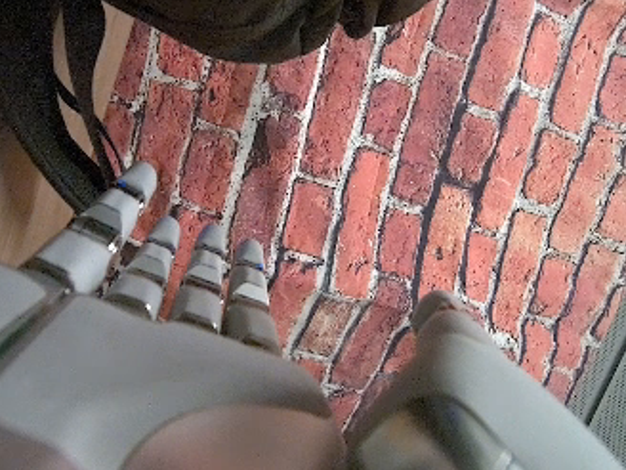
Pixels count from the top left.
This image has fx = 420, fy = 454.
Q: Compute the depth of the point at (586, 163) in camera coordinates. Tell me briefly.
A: It's 686 millimetres away.
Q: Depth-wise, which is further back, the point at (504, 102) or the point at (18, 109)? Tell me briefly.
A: The point at (504, 102) is more distant.
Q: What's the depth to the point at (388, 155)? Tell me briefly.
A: Somewhere near 589 millimetres.
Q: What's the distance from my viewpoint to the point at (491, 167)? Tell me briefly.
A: It's roughly 642 millimetres from the lens.
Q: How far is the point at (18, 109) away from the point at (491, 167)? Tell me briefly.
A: My estimate is 596 millimetres.
